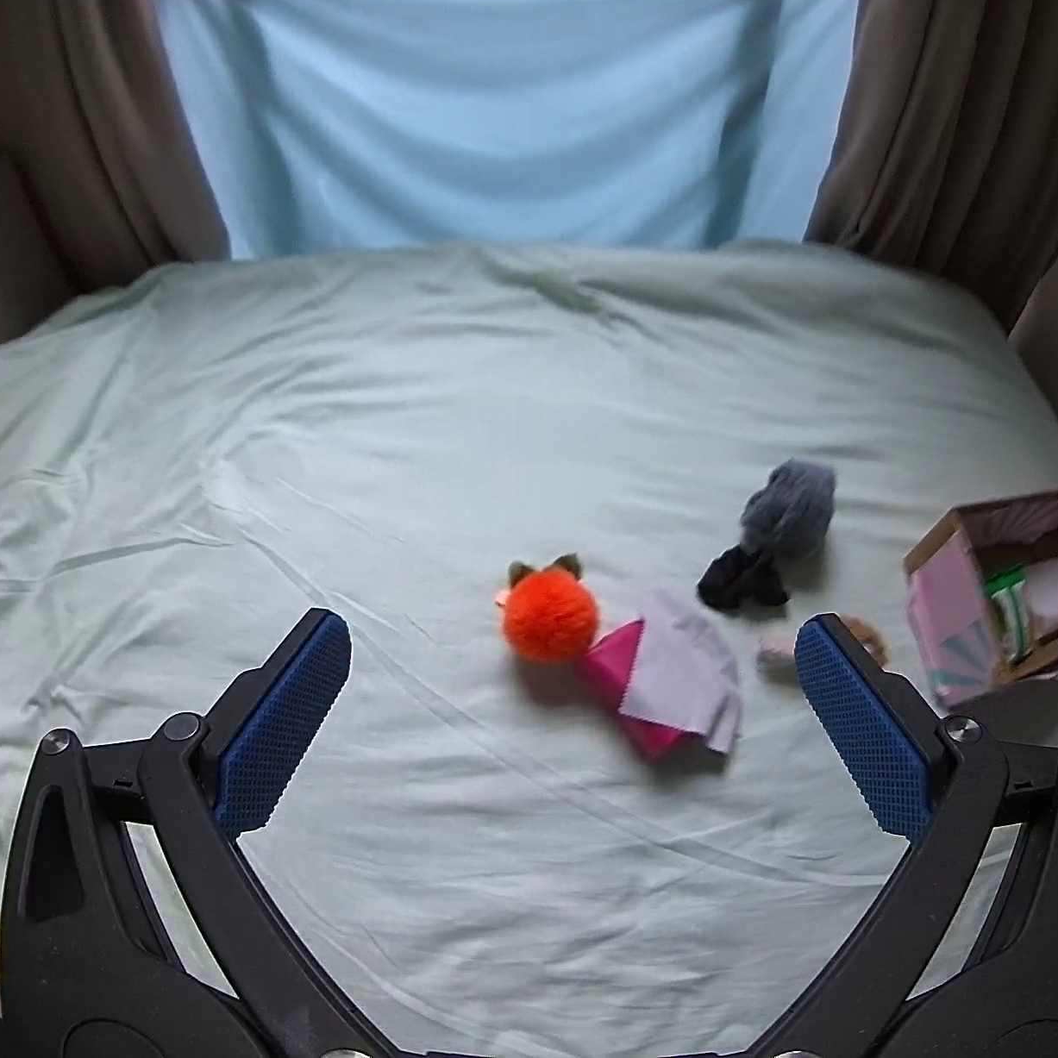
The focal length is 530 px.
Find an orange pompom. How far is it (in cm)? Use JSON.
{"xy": [551, 615], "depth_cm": 37.1}
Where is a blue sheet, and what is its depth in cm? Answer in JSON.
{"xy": [489, 93], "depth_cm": 75.6}
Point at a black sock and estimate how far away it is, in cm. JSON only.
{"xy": [741, 582], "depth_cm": 44.1}
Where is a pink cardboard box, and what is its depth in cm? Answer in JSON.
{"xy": [945, 610], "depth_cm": 39.3}
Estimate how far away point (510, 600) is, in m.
0.389
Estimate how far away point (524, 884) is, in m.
0.300
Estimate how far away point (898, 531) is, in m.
0.496
